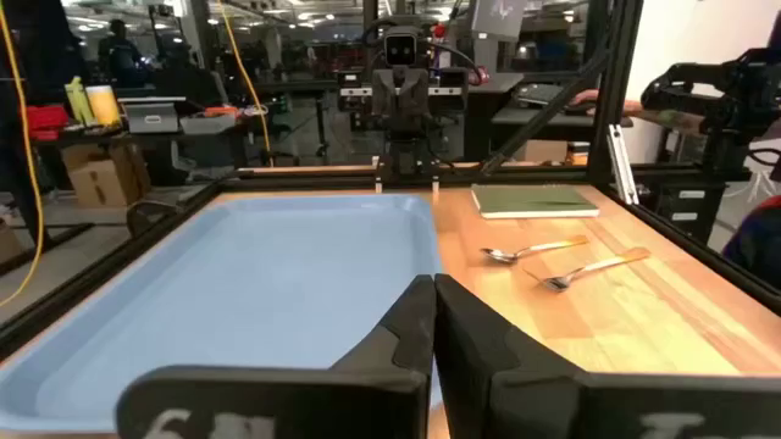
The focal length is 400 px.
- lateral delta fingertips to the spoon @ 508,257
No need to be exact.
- right 14 centimeters
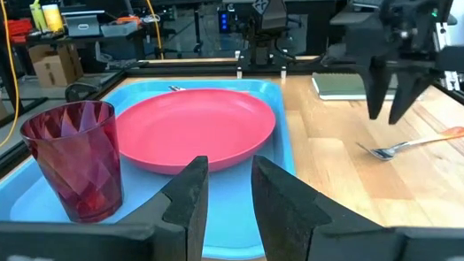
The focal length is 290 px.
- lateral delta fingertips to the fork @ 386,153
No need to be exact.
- right 26 centimeters
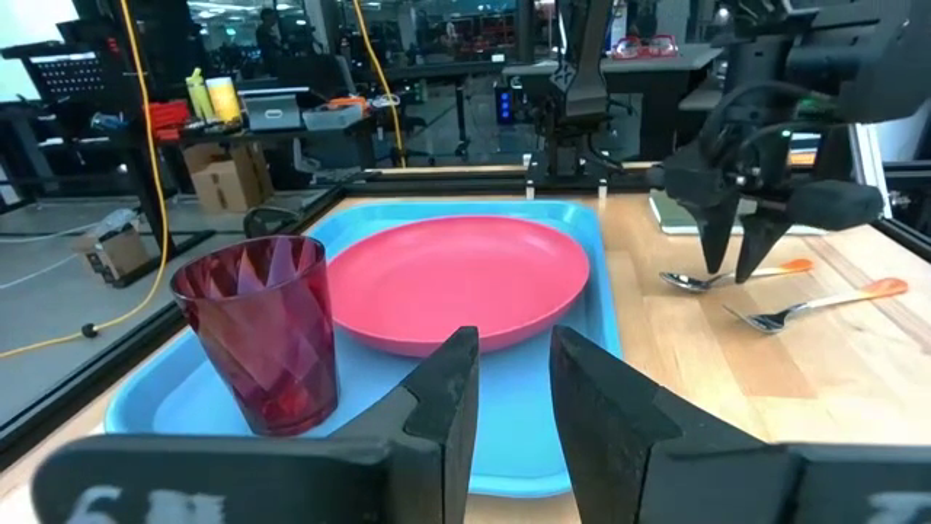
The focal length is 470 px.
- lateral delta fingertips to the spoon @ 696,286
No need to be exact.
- right 22 centimeters
